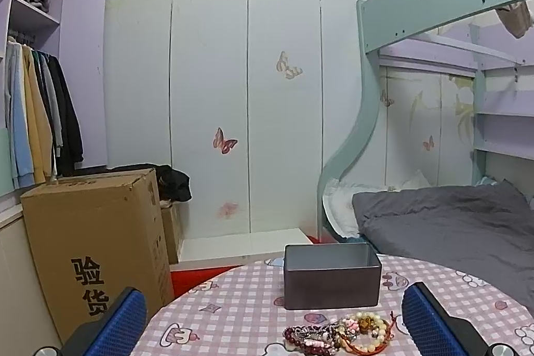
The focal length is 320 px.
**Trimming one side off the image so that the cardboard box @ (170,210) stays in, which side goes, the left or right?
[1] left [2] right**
2

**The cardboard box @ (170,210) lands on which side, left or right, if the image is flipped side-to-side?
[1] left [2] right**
2

